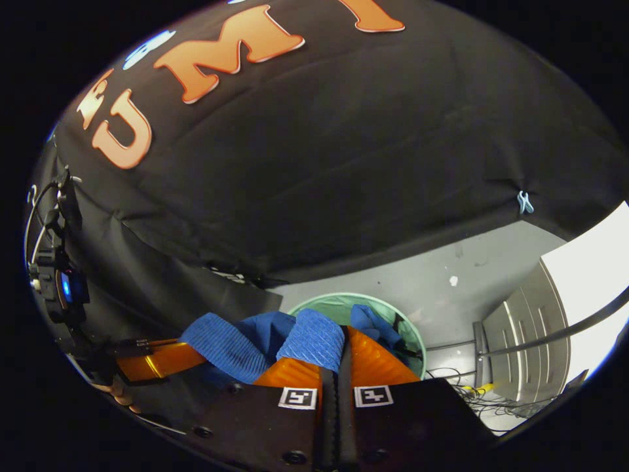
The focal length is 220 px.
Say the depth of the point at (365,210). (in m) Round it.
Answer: 0.79
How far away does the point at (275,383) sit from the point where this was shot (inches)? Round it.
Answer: 3
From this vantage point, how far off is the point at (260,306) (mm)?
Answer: 1023
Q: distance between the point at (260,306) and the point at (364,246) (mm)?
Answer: 635
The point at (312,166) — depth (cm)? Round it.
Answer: 64
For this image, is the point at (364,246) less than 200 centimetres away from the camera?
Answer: Yes.
